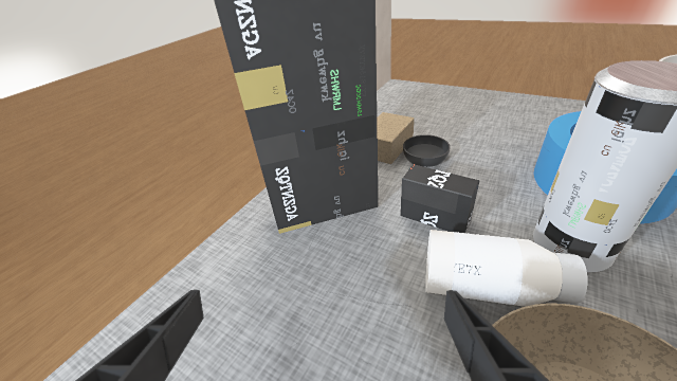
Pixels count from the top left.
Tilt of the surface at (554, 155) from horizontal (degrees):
90
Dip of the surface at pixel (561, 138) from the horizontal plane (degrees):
1
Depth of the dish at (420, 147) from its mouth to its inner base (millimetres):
10
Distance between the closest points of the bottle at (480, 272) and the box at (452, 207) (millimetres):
26
